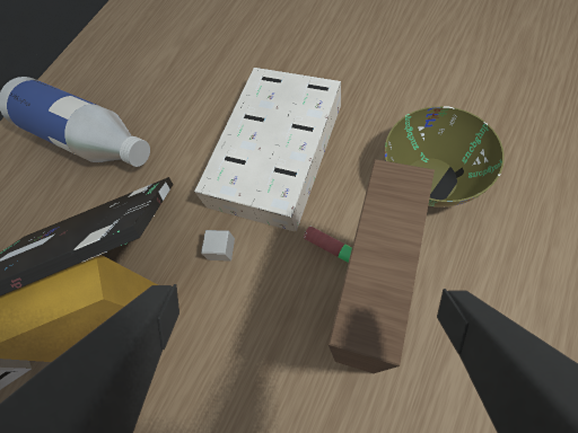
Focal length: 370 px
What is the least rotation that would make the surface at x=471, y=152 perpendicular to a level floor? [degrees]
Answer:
29°
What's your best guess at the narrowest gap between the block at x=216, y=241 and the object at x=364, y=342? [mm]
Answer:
120 millimeters
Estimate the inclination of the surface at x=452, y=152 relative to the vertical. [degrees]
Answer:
35°
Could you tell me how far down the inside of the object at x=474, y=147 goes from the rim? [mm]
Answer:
50 millimeters
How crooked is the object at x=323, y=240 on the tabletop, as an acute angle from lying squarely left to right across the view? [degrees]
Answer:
32°
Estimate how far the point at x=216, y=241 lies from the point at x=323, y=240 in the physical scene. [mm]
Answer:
102 millimeters
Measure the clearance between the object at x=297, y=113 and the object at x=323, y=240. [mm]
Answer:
10 millimeters
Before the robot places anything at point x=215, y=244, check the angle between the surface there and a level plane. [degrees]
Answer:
0°
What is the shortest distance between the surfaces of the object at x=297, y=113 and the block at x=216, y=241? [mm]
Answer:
24 millimeters
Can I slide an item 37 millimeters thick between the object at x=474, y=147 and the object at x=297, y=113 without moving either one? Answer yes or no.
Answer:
Yes
